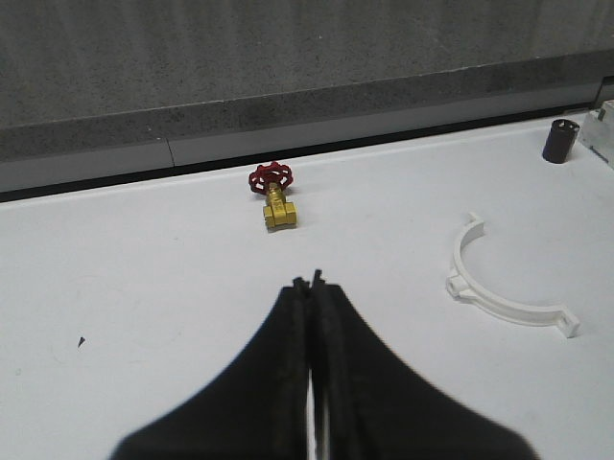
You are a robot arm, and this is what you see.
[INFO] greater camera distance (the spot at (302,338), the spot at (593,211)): The spot at (593,211).
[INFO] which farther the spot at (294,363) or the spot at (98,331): The spot at (98,331).
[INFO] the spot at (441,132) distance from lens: 0.656 m.
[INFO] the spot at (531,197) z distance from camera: 0.541 m.
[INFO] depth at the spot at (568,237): 0.493 m.
